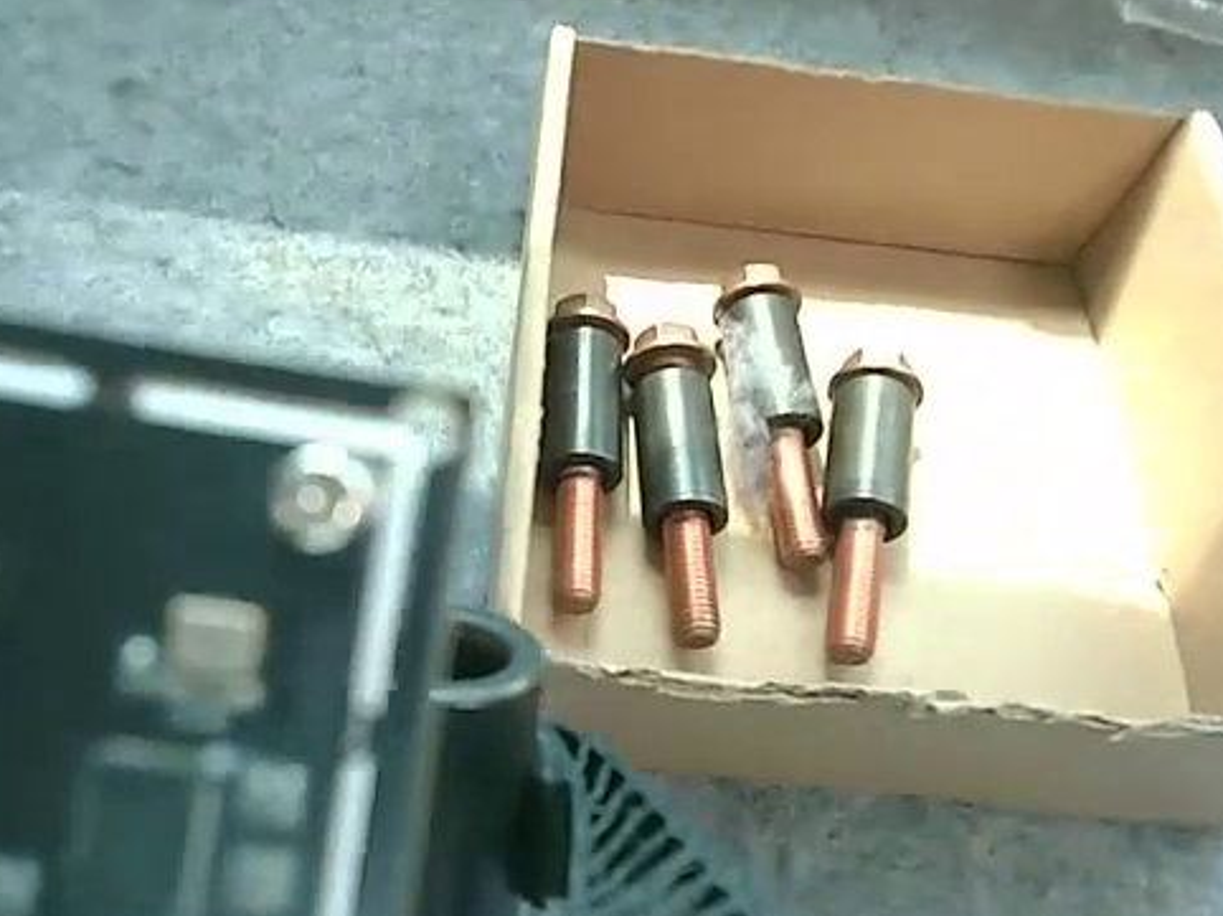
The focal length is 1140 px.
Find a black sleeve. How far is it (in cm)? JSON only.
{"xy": [470, 820], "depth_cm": 10.8}
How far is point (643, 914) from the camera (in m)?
0.09
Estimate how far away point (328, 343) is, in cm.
26.8
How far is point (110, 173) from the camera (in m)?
0.29
